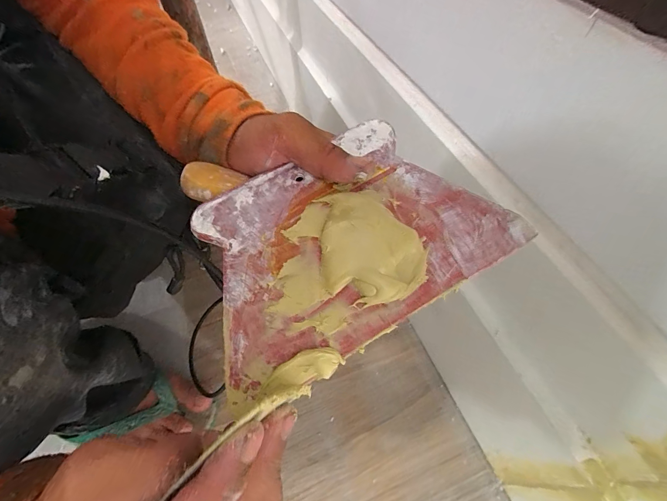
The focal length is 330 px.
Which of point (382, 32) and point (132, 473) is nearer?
point (132, 473)

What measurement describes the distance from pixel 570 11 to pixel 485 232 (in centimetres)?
10.8

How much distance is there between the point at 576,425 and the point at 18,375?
0.336 metres

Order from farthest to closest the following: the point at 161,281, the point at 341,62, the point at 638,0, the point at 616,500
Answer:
the point at 161,281 > the point at 341,62 > the point at 616,500 > the point at 638,0

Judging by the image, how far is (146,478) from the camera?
0.128m

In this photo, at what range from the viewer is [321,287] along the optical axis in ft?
0.552

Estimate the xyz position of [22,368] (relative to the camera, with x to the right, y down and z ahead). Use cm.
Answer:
(-14.3, 5.4, 15.1)

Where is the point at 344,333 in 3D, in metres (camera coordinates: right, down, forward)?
(0.005, 0.040, 0.159)

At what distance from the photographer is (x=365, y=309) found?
162mm

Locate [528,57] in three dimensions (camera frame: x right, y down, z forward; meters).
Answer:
(0.111, -0.110, 0.187)

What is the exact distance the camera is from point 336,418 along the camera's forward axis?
41.5cm

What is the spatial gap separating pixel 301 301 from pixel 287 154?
0.282 feet

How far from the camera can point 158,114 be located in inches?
9.41

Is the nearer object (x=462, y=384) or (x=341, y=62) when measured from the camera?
(x=462, y=384)

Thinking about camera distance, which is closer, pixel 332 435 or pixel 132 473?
pixel 132 473

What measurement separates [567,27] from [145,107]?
0.864ft

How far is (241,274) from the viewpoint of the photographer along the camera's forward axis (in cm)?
17.6

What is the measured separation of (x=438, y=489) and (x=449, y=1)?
1.529ft

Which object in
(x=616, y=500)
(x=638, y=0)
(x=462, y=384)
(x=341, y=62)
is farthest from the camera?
(x=341, y=62)

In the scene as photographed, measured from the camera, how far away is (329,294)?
16.6cm

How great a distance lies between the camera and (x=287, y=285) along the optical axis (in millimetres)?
171

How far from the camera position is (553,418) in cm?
24.6

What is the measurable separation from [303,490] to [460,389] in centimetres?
21.5
